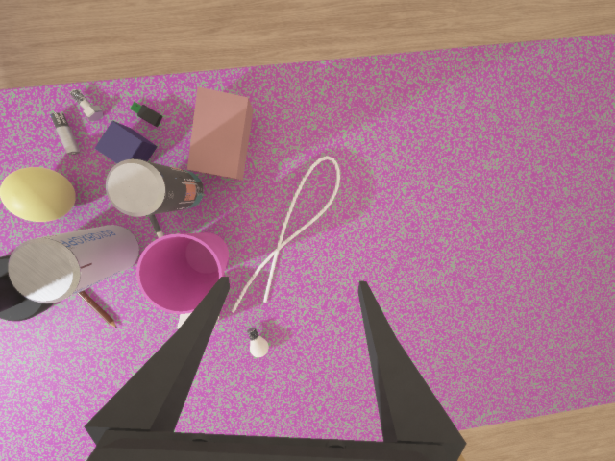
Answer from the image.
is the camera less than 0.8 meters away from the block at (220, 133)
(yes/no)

Yes

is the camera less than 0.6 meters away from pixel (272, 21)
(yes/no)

No

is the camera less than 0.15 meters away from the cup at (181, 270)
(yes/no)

No

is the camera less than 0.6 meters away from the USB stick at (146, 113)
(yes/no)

Yes

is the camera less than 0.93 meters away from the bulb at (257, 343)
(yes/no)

Yes

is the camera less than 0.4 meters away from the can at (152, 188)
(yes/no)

Yes

